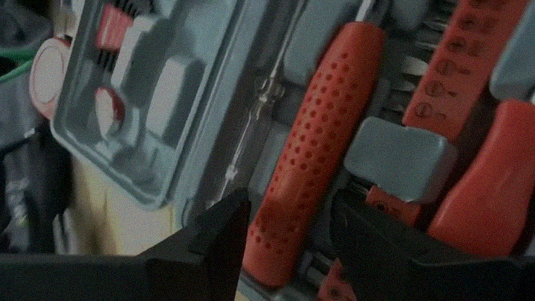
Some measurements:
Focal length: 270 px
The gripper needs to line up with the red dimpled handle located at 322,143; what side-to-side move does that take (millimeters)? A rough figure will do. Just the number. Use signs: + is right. 7
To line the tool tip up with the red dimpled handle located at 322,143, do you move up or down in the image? up
